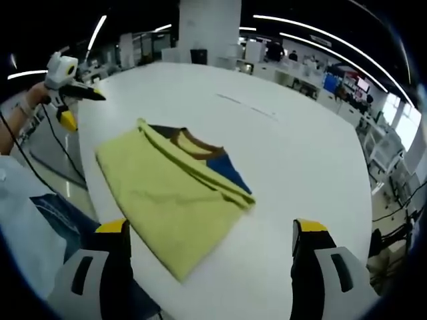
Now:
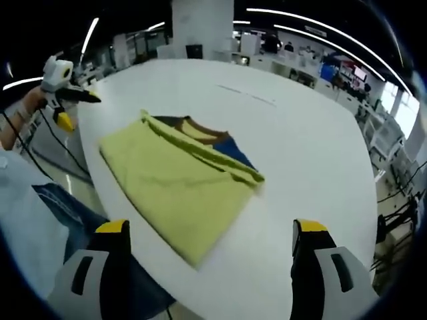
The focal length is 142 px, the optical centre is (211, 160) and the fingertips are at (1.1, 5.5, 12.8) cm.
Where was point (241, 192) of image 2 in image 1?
[231, 212]
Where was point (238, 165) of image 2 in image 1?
[229, 185]
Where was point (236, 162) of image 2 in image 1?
[228, 182]
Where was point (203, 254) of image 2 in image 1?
[189, 270]
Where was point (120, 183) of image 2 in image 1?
[114, 194]
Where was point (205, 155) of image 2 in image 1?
[197, 172]
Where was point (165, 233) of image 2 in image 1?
[155, 248]
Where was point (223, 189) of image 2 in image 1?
[214, 208]
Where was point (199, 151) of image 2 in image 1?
[192, 167]
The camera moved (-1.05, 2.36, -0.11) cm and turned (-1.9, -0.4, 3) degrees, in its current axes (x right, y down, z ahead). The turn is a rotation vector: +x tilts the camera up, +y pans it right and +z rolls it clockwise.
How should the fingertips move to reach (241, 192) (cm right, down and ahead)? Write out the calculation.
Same point in image 1: (231, 212)
Lens distortion: too large to triangulate
Depth: about 21.7 cm
Right of the camera: about 4.7 cm
Down from the camera: about 5.1 cm
From the fingertips = (right, down, depth) - fingertips = (4.7, 5.1, 21.7) - (1.1, 5.5, 12.8) = (3.6, -0.4, 8.9) cm
If I closed now, would that point be between the fingertips? no
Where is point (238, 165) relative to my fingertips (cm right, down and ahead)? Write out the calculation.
Same point in image 1: (229, 185)
Lens distortion: small
With the camera's turn undone = (229, 185) rotated by (1.9, 0.4, -3) degrees = (231, 179)
Parallax in y = 179 - 165 = 14 px
Pixels from centre = 179 - 160 = 19 px
Depth = (focal length * move down - pixels from centre * move ahead) / parallax = (142 * 2.36 - 19 * (-0.11)) / 14 = (335.12 - (-2.09)) / 14 = 337.21 / 14 = 24.1 cm
Right of the camera = (x - centre x) * depth / focal length = (238 - 211) * 24.1 / 142 = 4.6 cm
Down from the camera = (y - centre y) * depth / focal length = (165 - 160) * 24.1 / 142 = 0.8 cm
From the fingertips = (right, down, depth) - fingertips = (4.6, 0.8, 24.1) - (1.1, 5.5, 12.8) = (3.5, -4.7, 11.3) cm
If I closed now, would that point be between the fingertips? no
